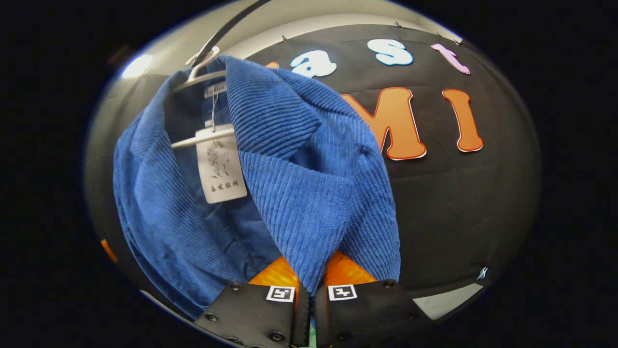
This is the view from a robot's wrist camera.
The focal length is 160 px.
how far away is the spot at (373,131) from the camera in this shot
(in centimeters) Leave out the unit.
51.8
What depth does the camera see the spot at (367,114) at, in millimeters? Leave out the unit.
516
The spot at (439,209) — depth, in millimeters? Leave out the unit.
434
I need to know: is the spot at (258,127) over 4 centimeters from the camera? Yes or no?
yes
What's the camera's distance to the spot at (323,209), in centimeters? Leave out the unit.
9.5
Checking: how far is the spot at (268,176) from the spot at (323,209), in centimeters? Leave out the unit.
4.1
